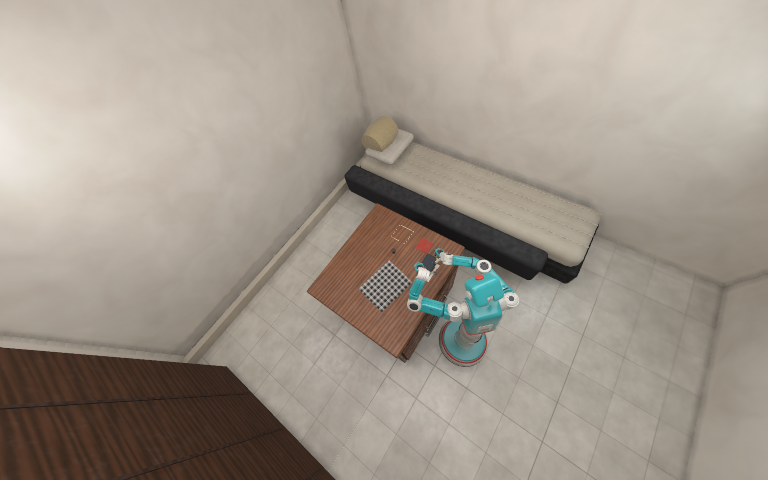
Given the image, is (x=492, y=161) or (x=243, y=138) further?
(x=492, y=161)

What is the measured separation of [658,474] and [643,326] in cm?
100.8

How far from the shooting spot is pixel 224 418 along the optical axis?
1.804 m

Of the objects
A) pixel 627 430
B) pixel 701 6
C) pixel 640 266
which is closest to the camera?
pixel 701 6

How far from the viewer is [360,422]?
7.209 ft

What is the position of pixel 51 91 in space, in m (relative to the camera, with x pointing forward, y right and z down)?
(1.270, -1.565, -0.699)

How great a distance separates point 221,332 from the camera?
105.88 inches

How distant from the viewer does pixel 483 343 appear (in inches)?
86.27

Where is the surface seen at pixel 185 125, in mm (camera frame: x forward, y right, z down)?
(1776, -1307, -754)

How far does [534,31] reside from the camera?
1687 mm

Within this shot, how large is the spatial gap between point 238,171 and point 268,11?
1154 millimetres

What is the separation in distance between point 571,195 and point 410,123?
173.1 centimetres

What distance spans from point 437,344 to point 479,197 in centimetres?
140.5

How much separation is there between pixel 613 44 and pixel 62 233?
129.72 inches

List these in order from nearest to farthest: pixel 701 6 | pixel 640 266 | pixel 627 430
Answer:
pixel 701 6 < pixel 627 430 < pixel 640 266

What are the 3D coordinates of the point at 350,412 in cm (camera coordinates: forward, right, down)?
(224.0, -27.8, 143.2)

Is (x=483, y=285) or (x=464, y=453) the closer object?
(x=483, y=285)

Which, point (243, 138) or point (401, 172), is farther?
point (401, 172)

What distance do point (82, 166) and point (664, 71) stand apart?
323.7cm

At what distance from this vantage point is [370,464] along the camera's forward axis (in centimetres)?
206.2

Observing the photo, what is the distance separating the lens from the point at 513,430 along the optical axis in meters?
2.041

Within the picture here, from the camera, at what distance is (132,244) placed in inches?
72.43

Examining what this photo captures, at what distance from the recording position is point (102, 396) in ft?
4.314
